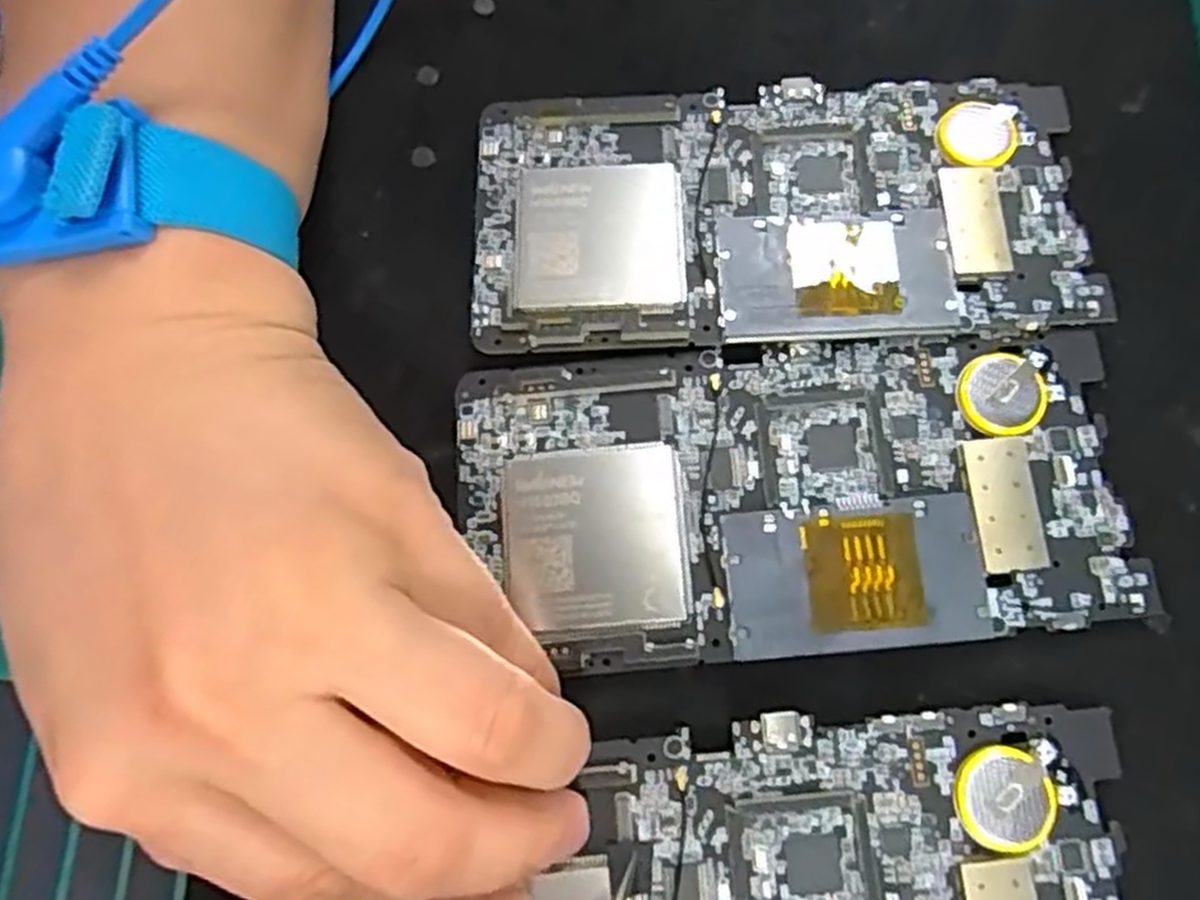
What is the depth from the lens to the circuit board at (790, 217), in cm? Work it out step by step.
Edges: (475, 225), (1069, 202)
Physical size parallel to the image plane ≈ 15.2 cm
Size in the image = √((1069 - 475)² + (225 - 202)²) = 594 px
Focal length ≈ 850 px
Depth = focal length · physical size / size in the image = 850 · 15.2 / 594 = 21.8 cm
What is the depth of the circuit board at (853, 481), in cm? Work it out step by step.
Edges: (464, 535), (1108, 481)
Physical size parallel to the image plane ≈ 15.0 cm
Size in the image = √((1108 - 464)² + (535 - 481)²) = 646 px
Depth = focal length · physical size / size in the image = 850 · 15.0 / 646 = 19.7 cm
